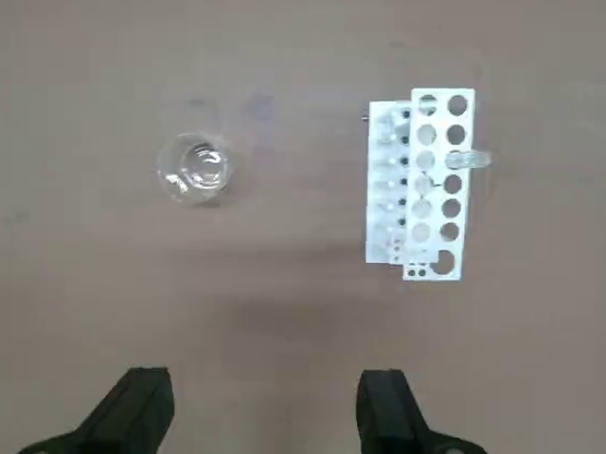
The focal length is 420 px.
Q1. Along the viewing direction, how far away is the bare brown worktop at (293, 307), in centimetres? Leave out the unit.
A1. 60.2

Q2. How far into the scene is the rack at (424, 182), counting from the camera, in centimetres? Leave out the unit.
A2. 48.9

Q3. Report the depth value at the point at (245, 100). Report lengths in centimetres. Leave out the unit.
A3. 56.0

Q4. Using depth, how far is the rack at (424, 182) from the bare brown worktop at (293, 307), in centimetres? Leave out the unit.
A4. 25.2

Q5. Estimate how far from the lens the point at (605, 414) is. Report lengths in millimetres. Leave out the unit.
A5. 650

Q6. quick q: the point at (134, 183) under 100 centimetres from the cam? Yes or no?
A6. yes

